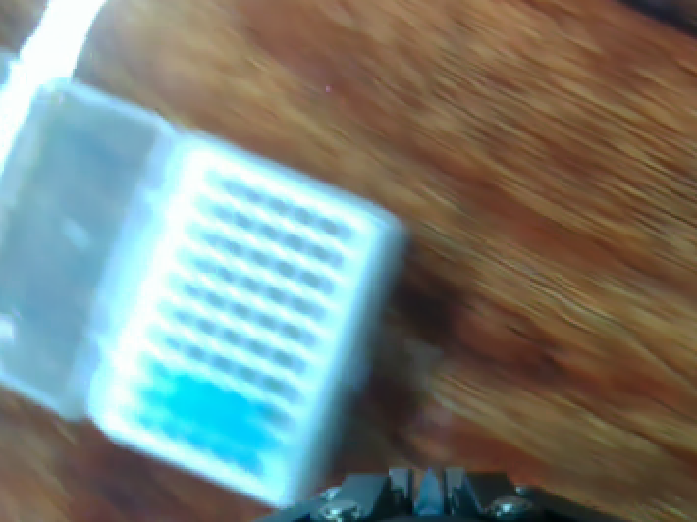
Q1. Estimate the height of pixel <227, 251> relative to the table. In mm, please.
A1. 56 millimetres

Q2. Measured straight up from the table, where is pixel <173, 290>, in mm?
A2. 57 millimetres

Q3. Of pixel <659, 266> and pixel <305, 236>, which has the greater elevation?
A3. Pixel <305, 236>

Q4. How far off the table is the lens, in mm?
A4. 388 millimetres

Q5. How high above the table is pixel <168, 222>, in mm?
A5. 57 millimetres

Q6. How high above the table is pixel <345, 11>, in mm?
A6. 0 millimetres

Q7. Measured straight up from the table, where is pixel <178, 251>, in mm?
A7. 57 millimetres

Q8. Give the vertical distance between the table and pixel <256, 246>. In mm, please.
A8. 56 millimetres

